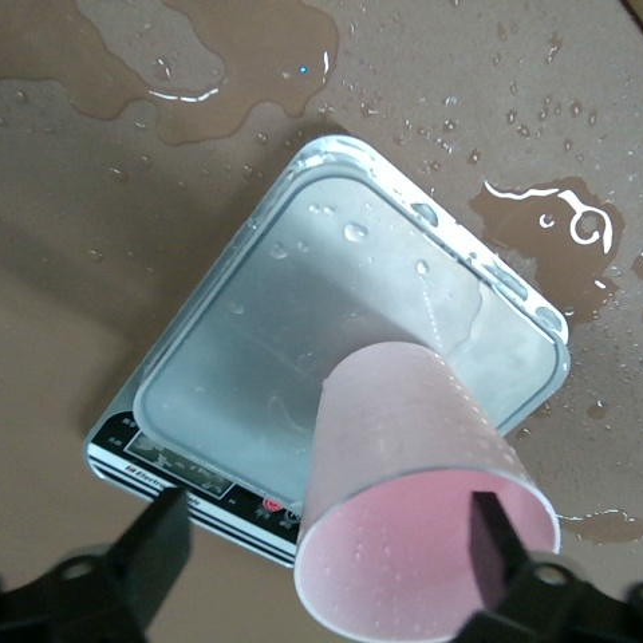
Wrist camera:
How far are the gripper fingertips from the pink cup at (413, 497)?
about 3.4 centimeters

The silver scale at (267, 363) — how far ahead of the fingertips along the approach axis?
about 5.0 centimeters

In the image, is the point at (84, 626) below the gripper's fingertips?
yes

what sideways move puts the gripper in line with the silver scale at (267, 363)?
2.9 centimeters left

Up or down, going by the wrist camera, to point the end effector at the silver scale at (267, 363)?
up

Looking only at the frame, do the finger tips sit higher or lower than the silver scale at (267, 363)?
lower

